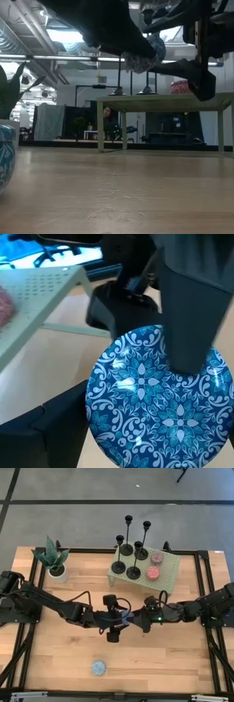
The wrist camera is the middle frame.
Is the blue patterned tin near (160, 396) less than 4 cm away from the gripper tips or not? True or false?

true

